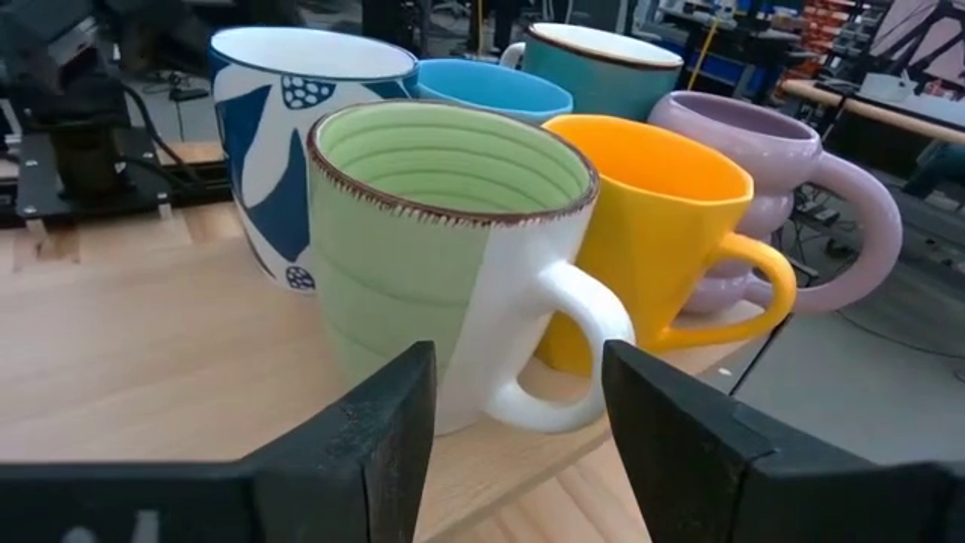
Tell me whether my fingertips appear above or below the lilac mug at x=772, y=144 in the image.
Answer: below
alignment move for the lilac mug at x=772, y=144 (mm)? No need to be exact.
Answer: right by 123 mm, up by 33 mm
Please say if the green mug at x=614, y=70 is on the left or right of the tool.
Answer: right
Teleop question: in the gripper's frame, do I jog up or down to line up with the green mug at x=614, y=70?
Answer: up
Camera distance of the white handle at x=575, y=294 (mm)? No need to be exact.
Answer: 133 mm
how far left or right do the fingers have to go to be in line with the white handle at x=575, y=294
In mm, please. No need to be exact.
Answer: right by 16 mm
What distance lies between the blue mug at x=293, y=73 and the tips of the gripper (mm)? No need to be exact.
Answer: 128 mm
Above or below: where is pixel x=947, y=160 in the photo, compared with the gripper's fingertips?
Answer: above
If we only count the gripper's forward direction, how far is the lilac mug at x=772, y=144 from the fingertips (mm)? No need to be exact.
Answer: 131 mm
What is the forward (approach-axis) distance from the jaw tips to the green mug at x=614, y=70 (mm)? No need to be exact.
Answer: 185 mm
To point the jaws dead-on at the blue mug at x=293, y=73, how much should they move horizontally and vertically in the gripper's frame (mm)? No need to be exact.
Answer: left by 74 mm, up by 61 mm
